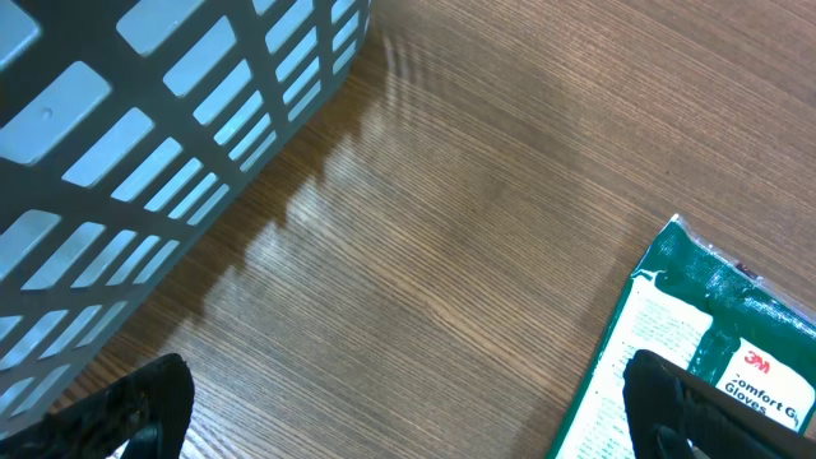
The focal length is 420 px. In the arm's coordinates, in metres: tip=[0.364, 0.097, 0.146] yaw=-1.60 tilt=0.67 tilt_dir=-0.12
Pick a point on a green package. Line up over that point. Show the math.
Green package: pixel (704, 313)
Going straight down, the gripper lands at: (389, 340)
Gap right in the image ~ 0.196 m
Gap up in the image ~ 0.019 m
Image right, in the arm's axes = (cos(yaw), sin(yaw)) = (cos(-1.60), sin(-1.60)) = (-0.029, -1.000)
Image up, in the arm's axes = (-sin(yaw), cos(yaw)) = (1.000, -0.029)
Move = gap right * image right + gap up * image up = 0.196 * (-0.029, -1.000) + 0.019 * (1.000, -0.029) = (0.013, -0.197) m
Goal = tip + move = (0.364, 0.097) + (0.013, -0.197) = (0.377, -0.100) m
Length of the move = sqrt(0.013**2 + (-0.197)**2) = 0.197 m
Lined up before the move (within 0.02 m)? 0.197 >= 0.02, so no
